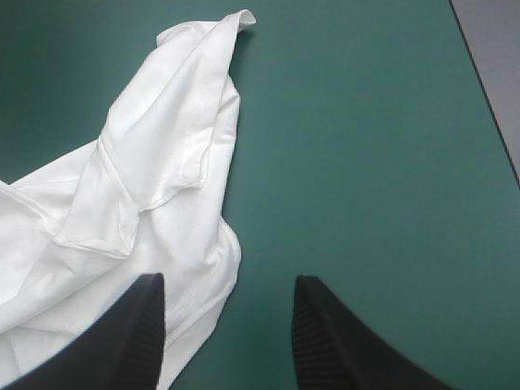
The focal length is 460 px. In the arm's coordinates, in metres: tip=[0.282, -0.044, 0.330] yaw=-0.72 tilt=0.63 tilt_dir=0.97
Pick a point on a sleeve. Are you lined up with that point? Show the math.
Sleeve: at (174, 127)
Where the gripper would land if it went straight down: (248, 310)
Error right in the picture ≈ -0.063 m
Error up in the picture ≈ 0.147 m
Picture right, in the arm's axes = (cos(yaw), sin(yaw)) = (cos(-0.72), sin(-0.72)) = (0.752, -0.659)
Picture up, in the arm's axes = (-sin(yaw), cos(yaw)) = (0.659, 0.752)
Move = error right × picture right + error up × picture up = -0.063 × (0.752, -0.659) + 0.147 × (0.659, 0.752) = (0.049, 0.152) m
New position = tip + move = (0.282, -0.044) + (0.049, 0.152) = (0.331, 0.108) m
Distance to move = √(0.049² + 0.152²) = 0.160 m
Lined up (within 0.02 m)? 0.160 ≥ 0.02, so no
